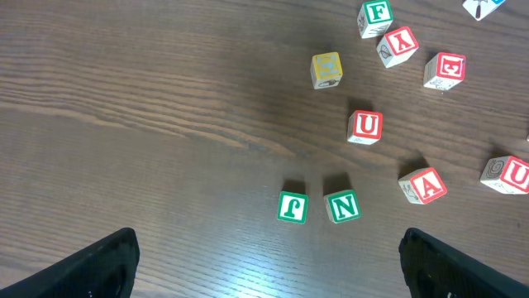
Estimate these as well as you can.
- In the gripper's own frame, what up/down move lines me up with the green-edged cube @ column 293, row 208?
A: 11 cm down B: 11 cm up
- A
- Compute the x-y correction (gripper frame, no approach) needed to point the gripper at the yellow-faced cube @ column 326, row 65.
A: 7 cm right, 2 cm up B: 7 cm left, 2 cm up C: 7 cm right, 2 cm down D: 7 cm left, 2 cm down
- A
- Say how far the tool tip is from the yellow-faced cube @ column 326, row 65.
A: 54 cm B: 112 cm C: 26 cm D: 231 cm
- C
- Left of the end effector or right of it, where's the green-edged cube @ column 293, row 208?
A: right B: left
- A
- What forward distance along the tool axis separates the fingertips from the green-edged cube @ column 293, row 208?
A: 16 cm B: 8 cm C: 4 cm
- A
